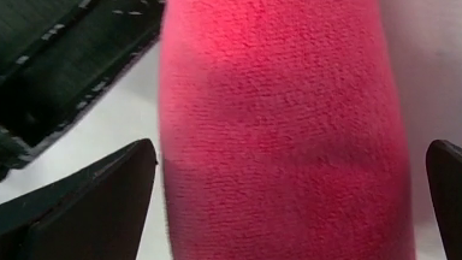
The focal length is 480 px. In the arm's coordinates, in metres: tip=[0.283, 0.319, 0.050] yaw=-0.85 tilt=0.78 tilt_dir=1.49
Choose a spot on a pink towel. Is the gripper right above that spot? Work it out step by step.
Pink towel: at (283, 135)
Spot straight below the gripper: (290, 151)
Error right in the image ≈ 0.016 m
Error up in the image ≈ 0.019 m
Image right, in the arm's axes = (cos(yaw), sin(yaw)) = (cos(-0.85), sin(-0.85)) = (0.660, -0.751)
Image up, in the arm's axes = (-sin(yaw), cos(yaw)) = (0.751, 0.660)
Move = error right · image right + error up · image up = 0.016 · (0.660, -0.751) + 0.019 · (0.751, 0.660) = (0.025, 0.001) m
Target = tip + move = (0.283, 0.319) + (0.025, 0.001) = (0.308, 0.320) m
Length of the move = √(0.025² + 0.001²) = 0.025 m
Lined up (within 0.02 m)? 0.025 ≥ 0.02, so no
